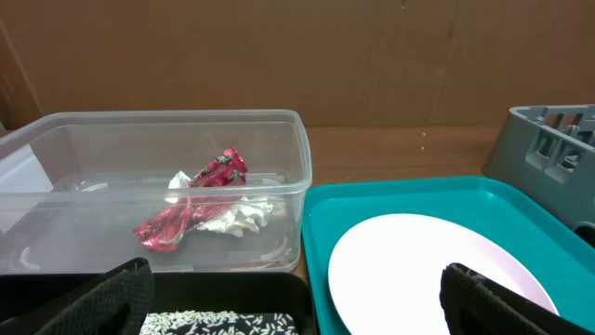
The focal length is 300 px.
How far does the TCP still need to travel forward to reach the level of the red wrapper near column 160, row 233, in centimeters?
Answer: 15
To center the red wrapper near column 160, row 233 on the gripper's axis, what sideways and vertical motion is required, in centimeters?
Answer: left: 12, down: 10
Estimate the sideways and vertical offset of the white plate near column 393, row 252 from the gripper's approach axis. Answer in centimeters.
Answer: right: 10, down: 14
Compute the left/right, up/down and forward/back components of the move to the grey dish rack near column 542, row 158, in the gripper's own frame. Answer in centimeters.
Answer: right: 31, down: 9, forward: 28
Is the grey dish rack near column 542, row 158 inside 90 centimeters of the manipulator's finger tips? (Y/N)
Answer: Y.
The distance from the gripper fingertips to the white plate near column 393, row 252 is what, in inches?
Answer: 10
